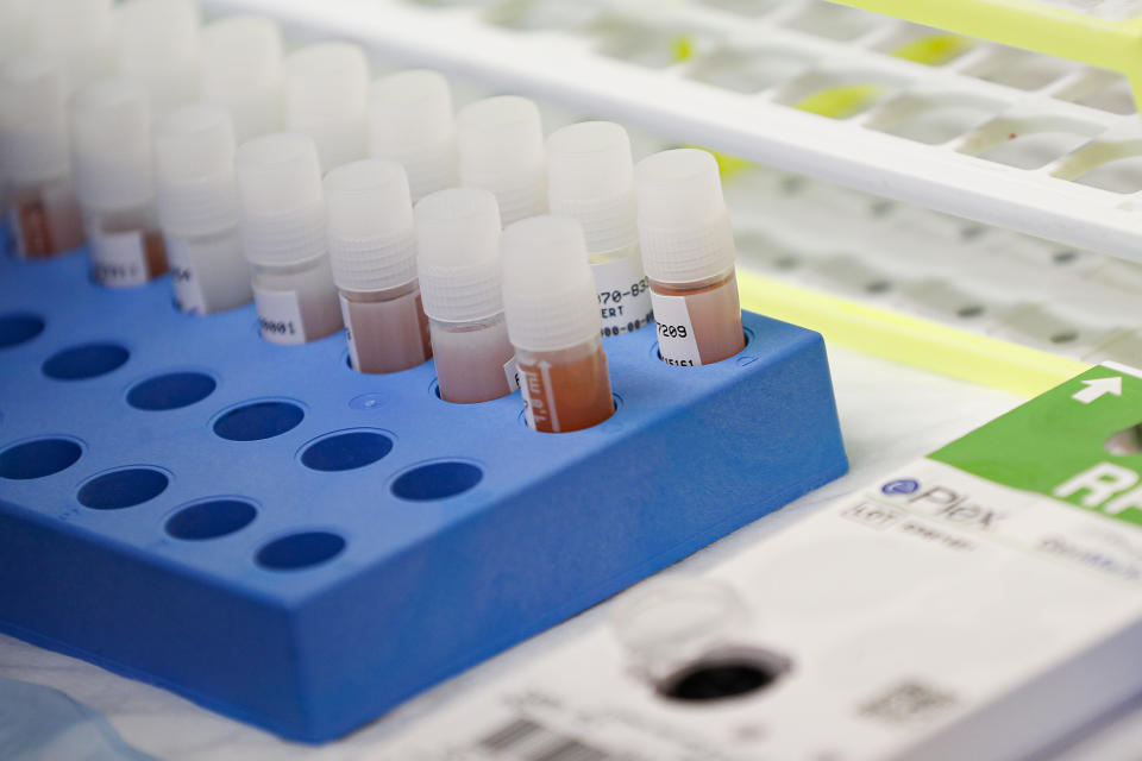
The distance from the camera to the white screw cap near column 370, row 226 comes out to 399 millimetres.
The camera is separated from the sample tube near column 688, row 258 by 389 millimetres.
From the lens, the circular hole in tray near column 346, row 451 is about 396 millimetres away.
The distance from the camera to pixel column 189, row 274 comes out to 432 millimetres.
The small vial near column 554, row 324 lies at a distance from the circular hole in tray near column 346, row 451 of about 39 millimetres.
The distance from the sample tube near column 688, row 258 to pixel column 189, row 274 is 86 millimetres.
Between pixel column 627, row 648 and pixel column 305, row 194, the more distant from the lens is pixel column 305, row 194.
